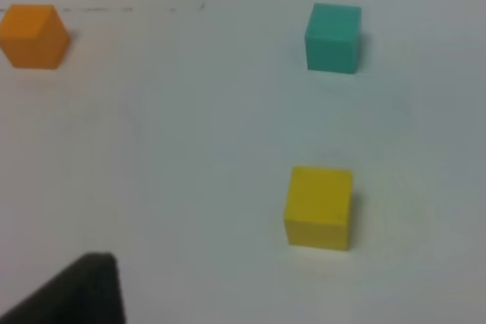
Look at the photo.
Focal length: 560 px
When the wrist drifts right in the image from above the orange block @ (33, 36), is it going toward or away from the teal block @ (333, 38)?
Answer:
toward
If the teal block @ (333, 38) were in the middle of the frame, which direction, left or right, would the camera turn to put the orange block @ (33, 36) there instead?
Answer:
left
